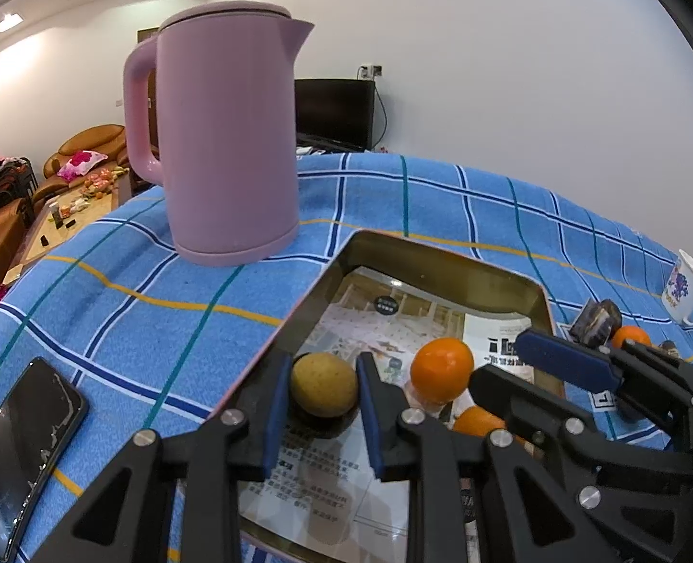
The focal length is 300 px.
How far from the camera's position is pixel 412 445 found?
0.07 m

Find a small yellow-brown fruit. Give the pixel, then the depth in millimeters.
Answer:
[323,383], 101 millimeters

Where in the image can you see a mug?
(687, 288)

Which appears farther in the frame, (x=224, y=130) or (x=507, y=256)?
(x=507, y=256)

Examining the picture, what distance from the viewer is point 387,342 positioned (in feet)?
0.62

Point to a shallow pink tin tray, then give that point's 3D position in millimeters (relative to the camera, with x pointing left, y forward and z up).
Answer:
(437, 252), at (-65, 202, 21)

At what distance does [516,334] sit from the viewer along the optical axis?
0.19 m

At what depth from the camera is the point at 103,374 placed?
0.14 metres

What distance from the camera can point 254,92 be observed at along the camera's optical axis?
17.8cm

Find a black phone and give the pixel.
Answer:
(20, 453)

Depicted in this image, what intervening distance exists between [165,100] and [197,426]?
0.23 m

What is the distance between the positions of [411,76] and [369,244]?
5.331 ft

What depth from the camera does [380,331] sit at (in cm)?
19.7

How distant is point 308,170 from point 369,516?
36.1 cm

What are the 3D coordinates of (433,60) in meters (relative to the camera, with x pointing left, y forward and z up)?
(-0.491, 1.190, 1.181)

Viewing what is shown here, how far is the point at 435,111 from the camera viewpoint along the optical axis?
134.7 centimetres

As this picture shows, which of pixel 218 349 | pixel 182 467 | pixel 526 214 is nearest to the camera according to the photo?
pixel 182 467

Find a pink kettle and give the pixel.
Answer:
(221, 142)

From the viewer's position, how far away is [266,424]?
7.4cm

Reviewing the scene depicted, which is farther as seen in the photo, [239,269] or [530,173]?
[530,173]

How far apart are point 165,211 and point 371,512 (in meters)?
0.34

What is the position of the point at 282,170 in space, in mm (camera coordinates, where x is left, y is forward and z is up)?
(55, 238, 98)
